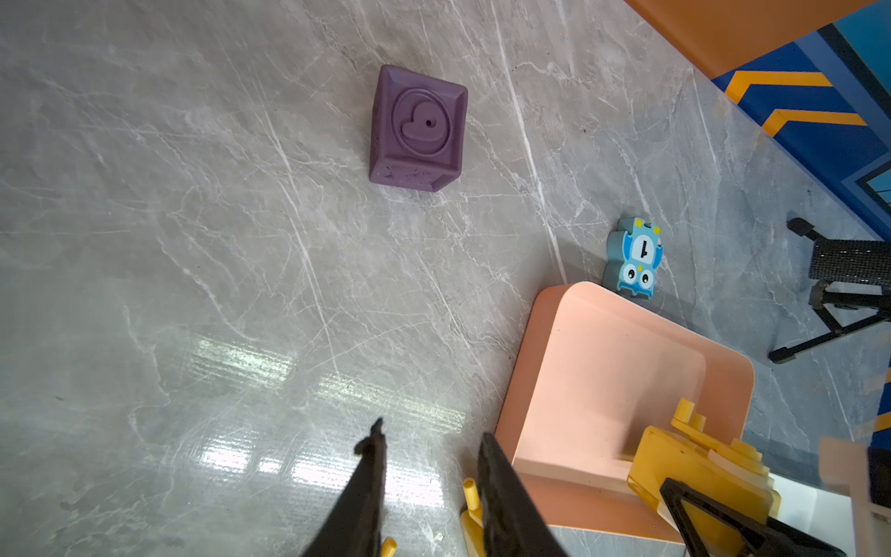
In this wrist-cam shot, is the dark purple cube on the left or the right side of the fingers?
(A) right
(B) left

(B) left

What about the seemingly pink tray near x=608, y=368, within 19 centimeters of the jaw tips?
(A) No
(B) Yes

(A) No

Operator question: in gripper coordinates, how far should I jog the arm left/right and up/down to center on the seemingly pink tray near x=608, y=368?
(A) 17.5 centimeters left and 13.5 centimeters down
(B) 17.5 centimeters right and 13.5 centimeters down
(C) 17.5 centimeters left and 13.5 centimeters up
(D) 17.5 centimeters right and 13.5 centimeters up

(B) 17.5 centimeters right and 13.5 centimeters down

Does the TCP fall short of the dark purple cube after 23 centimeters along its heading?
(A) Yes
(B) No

(B) No

